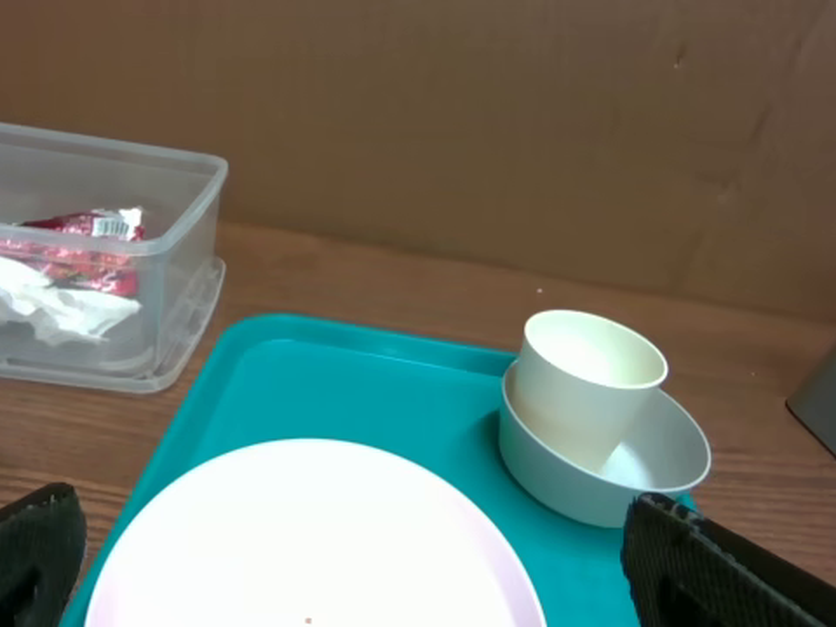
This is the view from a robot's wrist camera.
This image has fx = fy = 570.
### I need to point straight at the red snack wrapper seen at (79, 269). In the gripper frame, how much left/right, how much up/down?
The gripper should go 15.8 cm left and 4.5 cm down.

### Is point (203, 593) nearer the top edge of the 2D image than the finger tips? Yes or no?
No.

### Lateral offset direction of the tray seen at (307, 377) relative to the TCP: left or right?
The tray seen at (307, 377)? left.

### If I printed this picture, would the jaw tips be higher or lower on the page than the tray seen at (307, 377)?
In the picture, the jaw tips appear lower than the tray seen at (307, 377).

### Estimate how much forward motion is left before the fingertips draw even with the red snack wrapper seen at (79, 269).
About 22.9 cm, forward only.

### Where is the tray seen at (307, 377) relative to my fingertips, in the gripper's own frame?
The hand-frame displacement from the fingertips to the tray seen at (307, 377) is 3.5 cm left, 14.0 cm down and 26.4 cm forward.

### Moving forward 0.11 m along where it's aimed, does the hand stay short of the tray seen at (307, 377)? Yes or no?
Yes

